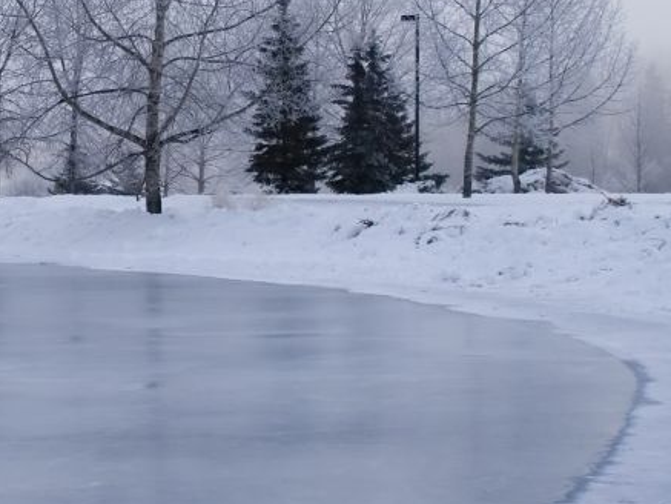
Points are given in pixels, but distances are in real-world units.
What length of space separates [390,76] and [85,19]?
70.9 ft

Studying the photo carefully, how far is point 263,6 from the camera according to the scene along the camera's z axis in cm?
3275

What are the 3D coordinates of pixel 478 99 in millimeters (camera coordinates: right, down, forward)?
(4249, -4631, 45645)

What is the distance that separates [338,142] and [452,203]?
2202cm

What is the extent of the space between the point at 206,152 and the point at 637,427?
4902cm

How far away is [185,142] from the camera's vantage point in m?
33.1

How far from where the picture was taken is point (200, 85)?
109ft

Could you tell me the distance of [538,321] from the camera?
17216mm

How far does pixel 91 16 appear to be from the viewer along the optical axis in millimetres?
32173

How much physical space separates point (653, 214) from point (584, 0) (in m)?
30.7

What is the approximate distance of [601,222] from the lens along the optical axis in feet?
77.3

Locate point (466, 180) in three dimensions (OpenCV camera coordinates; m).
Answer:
(3.57, -2.01, 42.15)

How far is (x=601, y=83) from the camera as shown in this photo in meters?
51.7

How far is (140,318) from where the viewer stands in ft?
55.6

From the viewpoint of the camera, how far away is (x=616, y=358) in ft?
44.6

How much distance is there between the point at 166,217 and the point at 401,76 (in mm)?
27989

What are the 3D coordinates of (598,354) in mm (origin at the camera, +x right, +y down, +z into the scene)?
(2324, 907, 13924)

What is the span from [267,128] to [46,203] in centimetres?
1341
